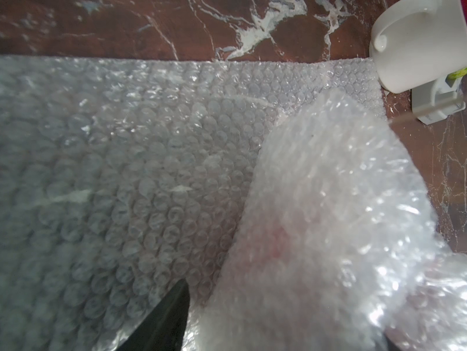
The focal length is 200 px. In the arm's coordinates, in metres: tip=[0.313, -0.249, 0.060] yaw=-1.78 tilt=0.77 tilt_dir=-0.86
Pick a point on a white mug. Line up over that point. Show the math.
White mug: at (429, 35)
Where the gripper would land: (221, 261)
Error right in the picture: about 0.182 m
Error up in the picture: about 0.185 m
Picture right, in the arm's axes = (cos(yaw), sin(yaw)) = (cos(-1.78), sin(-1.78)) = (-0.208, -0.978)
Picture up, in the arm's axes = (-sin(yaw), cos(yaw)) = (0.978, -0.208)
Move = error right * picture right + error up * picture up = 0.182 * (-0.208, -0.978) + 0.185 * (0.978, -0.208) = (0.143, -0.216) m
New position = tip + move = (0.313, -0.249) + (0.143, -0.216) = (0.456, -0.465) m
Length of the move = sqrt(0.143^2 + (-0.216)^2) = 0.259 m
Lined up already (within 0.02 m)? 0.259 >= 0.02, so no
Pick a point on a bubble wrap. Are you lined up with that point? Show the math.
Bubble wrap: at (118, 148)
Where the gripper would land: (221, 261)
Error right in the picture: about -0.063 m
Error up in the picture: about 0.065 m
Picture right, in the arm's axes = (cos(yaw), sin(yaw)) = (cos(-1.78), sin(-1.78)) = (-0.208, -0.978)
Picture up, in the arm's axes = (-sin(yaw), cos(yaw)) = (0.978, -0.208)
Move = error right * picture right + error up * picture up = -0.063 * (-0.208, -0.978) + 0.065 * (0.978, -0.208) = (0.077, 0.048) m
New position = tip + move = (0.313, -0.249) + (0.077, 0.048) = (0.390, -0.201) m
Length of the move = sqrt(0.077^2 + 0.048^2) = 0.091 m
Lined up (within 0.02 m)? 0.091 >= 0.02, so no
